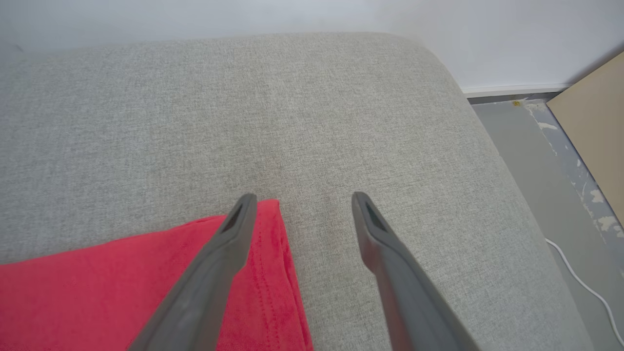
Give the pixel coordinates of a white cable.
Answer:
[585,288]

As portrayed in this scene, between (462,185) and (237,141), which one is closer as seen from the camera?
(237,141)

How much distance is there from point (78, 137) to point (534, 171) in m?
0.96

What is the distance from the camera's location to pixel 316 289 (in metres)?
0.14

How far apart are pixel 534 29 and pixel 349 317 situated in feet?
2.31

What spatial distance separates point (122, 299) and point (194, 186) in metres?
0.07

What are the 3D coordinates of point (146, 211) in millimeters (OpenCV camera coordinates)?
(-96, 11, 136)

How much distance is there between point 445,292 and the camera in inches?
6.11

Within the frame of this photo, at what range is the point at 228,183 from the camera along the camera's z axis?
15.2 centimetres

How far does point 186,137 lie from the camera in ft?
0.53

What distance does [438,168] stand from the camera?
0.20 m

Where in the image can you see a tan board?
(594, 122)

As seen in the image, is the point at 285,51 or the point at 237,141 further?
the point at 285,51

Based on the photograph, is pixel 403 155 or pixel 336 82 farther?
pixel 336 82

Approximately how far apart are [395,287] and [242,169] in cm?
12.2

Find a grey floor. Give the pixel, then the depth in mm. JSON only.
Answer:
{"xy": [536, 195], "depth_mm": 643}

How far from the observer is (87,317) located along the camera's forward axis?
0.11 metres

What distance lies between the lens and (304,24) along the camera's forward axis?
357 millimetres

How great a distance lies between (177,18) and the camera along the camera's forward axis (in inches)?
12.06

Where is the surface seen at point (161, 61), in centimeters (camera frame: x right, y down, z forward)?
(-12.4, -10.8, 19.1)
